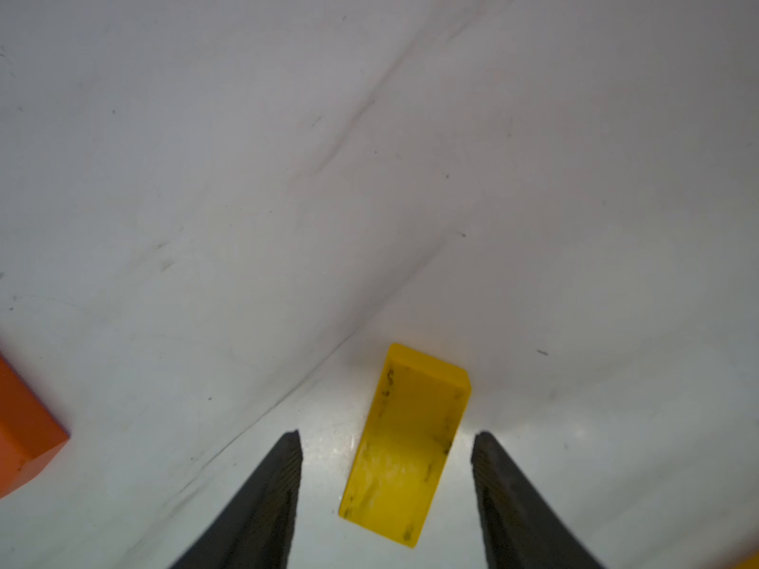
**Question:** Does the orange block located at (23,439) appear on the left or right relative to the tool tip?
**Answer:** I'd say left.

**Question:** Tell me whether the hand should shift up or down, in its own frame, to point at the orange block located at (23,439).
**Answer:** Go down.

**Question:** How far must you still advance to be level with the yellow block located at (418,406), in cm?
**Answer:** About 1.3 centimeters, forward only.

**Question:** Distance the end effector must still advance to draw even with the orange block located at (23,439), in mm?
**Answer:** Roughly 20 millimeters ahead of the tips.

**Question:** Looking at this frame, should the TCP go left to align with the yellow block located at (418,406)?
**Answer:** No.

